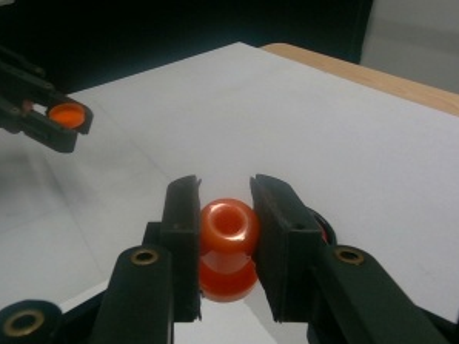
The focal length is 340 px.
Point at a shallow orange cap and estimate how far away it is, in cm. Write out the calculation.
Pixel: (67, 113)
Edge pixels: (48, 115), (83, 115)
Span in pixels = 83 - 48 = 35 px
True span ≈ 2.6 cm
Depth = focal length * true span / span in pixels = 340 * 2.6 / 35 = 25.3 cm
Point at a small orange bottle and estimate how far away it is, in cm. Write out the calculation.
Pixel: (230, 232)
Edge pixels: (227, 301), (230, 200)
Span in pixels = sqrt((230 - 227)^2 + (301 - 200)^2) = 101 px
True span ≈ 3.0 cm
Depth = focal length * true span / span in pixels = 340 * 3.0 / 101 = 10.1 cm
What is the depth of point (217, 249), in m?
0.09
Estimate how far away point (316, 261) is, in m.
0.07
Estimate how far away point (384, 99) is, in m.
0.40
